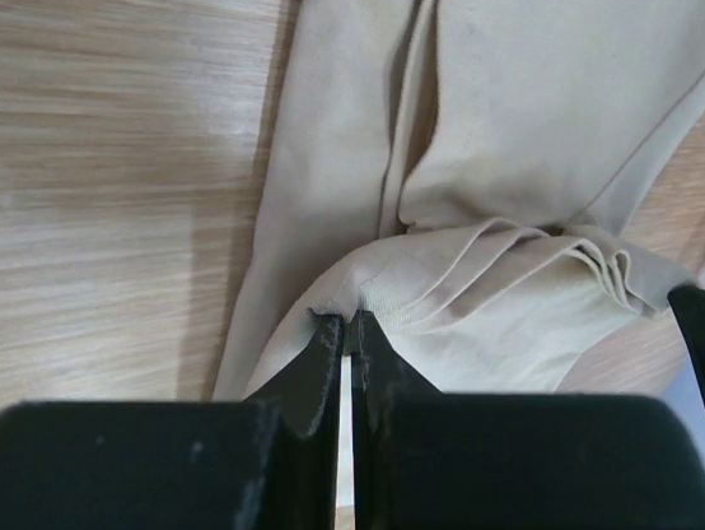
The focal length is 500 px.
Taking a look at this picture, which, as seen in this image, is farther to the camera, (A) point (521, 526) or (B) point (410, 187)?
(B) point (410, 187)

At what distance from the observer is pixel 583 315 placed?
0.27 metres

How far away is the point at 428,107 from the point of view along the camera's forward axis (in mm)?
165

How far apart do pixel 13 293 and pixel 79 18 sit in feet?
0.25

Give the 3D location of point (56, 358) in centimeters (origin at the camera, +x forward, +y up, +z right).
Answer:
(15.5, -2.9, -9.1)

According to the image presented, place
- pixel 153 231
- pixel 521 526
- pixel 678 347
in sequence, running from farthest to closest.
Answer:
pixel 678 347, pixel 153 231, pixel 521 526

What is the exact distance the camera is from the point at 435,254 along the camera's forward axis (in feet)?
0.60

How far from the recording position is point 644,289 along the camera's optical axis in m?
0.23

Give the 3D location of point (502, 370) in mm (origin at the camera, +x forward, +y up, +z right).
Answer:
(282, -59, 84)

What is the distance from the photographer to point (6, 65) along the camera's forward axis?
107 millimetres

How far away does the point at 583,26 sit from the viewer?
18.2 cm

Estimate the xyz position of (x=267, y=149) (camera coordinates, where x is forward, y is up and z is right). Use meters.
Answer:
(0.151, 0.035, -0.026)

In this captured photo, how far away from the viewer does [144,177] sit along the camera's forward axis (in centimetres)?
13.6

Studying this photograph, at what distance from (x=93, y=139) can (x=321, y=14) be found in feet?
0.22

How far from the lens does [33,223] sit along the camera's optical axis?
0.13 meters

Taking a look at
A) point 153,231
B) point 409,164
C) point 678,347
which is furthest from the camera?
point 678,347

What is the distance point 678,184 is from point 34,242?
1.157 ft

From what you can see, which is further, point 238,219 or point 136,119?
point 238,219

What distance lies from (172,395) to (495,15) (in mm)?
175

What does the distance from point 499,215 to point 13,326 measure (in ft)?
0.57

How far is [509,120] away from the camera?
185 millimetres

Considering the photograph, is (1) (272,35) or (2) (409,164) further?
(2) (409,164)

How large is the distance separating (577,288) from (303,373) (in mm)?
196
